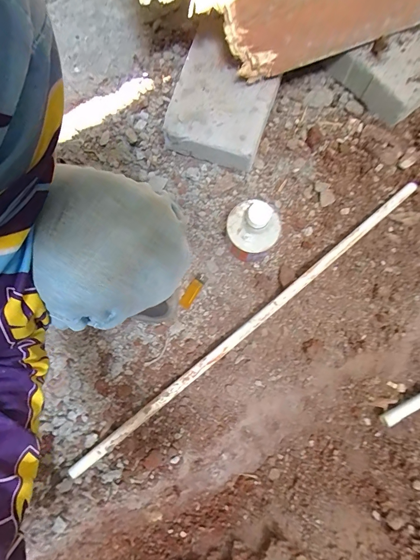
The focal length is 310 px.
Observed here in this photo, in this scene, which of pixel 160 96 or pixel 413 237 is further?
pixel 160 96

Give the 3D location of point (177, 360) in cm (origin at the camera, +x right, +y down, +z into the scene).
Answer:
(-6.2, 15.3, 59.0)

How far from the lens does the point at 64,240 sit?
0.20 meters

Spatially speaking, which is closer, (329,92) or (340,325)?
(340,325)

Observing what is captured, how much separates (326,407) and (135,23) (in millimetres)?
943

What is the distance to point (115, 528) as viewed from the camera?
0.62 metres

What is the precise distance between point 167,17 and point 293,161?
1.453 feet

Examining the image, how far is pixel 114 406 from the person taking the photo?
1.898ft

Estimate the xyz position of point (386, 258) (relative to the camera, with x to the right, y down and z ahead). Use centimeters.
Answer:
(34.8, -4.3, 61.3)

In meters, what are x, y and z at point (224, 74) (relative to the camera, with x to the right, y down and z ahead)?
(0.030, -0.415, 0.625)

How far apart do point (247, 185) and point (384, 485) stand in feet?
2.11

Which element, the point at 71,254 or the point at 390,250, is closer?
the point at 71,254

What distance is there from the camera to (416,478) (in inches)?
22.50

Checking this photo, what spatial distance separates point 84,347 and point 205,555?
0.46 metres

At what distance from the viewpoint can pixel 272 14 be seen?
0.54 meters

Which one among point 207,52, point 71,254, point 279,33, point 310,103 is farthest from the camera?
point 310,103

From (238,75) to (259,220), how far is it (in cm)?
29.9

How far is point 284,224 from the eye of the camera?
2.146 feet

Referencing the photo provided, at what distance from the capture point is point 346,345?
584mm

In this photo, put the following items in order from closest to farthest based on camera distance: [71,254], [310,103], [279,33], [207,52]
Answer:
[71,254] < [279,33] < [207,52] < [310,103]

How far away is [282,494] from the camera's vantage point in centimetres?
61.4

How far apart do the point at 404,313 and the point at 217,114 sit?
53.3 cm

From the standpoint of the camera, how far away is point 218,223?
0.66 metres
